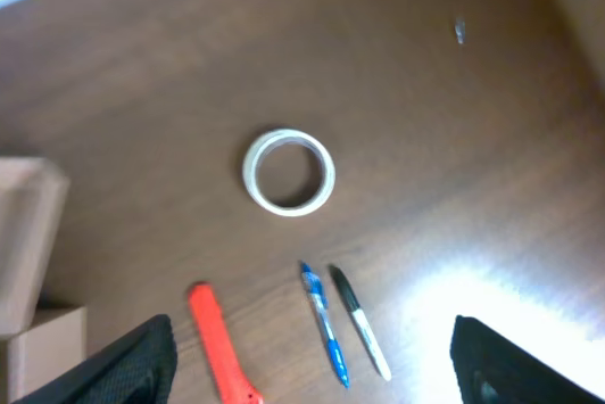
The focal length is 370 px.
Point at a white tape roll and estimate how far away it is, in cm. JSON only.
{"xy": [282, 137], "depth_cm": 40.0}
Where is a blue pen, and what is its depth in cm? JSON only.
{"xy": [313, 285], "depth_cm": 40.9}
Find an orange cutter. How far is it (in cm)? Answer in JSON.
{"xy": [209, 320], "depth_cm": 38.9}
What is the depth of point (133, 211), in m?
0.395
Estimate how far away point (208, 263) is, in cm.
40.1
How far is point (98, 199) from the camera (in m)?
0.392
